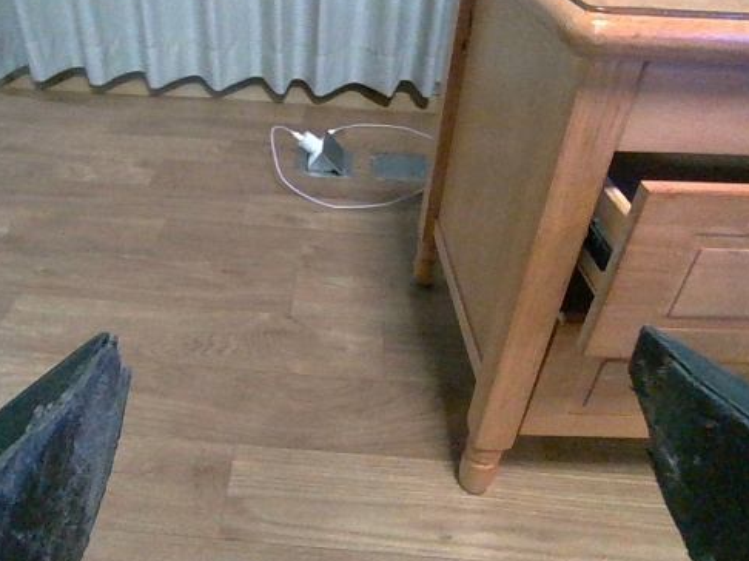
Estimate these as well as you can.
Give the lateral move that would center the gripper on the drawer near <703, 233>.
right 273 mm
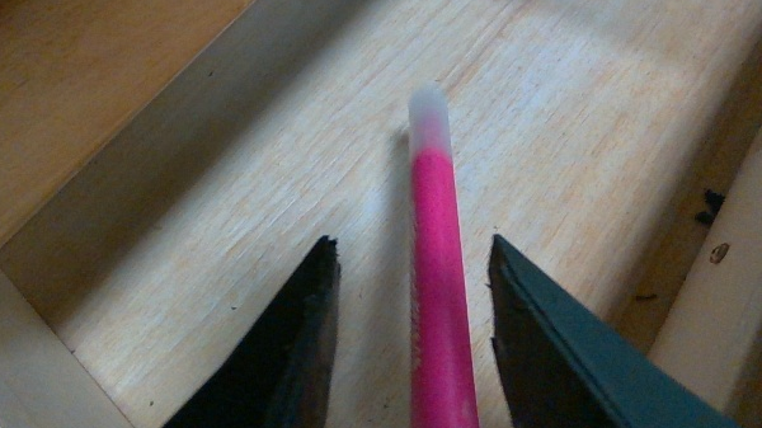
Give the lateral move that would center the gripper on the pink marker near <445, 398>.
right 10 mm
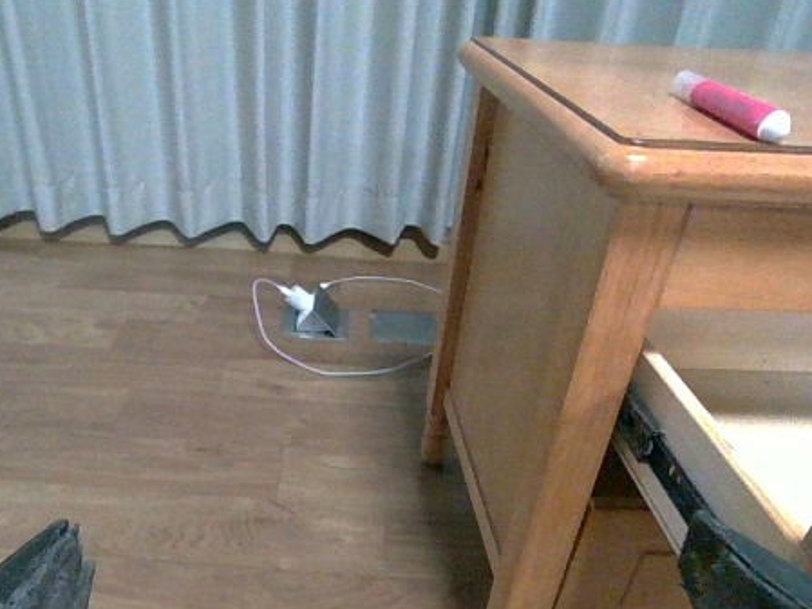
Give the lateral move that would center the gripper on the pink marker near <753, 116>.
right 222 mm
